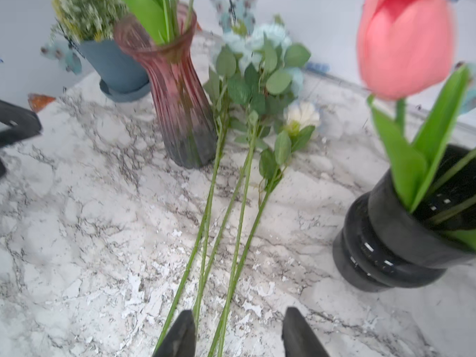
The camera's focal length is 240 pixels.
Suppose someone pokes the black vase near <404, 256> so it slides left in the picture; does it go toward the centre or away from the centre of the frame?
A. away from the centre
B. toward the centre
B.
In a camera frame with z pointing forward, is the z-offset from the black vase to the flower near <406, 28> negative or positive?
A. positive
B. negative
B.
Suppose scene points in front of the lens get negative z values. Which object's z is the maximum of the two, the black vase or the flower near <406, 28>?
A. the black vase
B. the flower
B.
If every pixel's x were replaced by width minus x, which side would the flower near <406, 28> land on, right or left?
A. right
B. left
B.
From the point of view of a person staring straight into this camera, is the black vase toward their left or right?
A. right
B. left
B.
